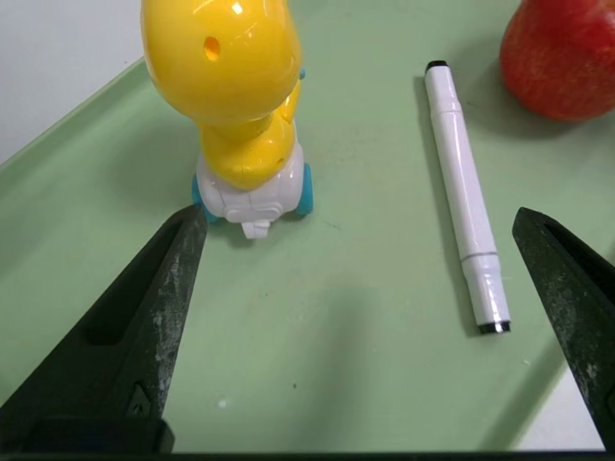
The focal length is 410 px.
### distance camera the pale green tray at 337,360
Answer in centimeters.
19.1 centimeters

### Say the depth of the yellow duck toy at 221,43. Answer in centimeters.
11.4 centimeters

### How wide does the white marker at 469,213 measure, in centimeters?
1.6 centimeters

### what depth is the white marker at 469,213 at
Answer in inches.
7.9 inches

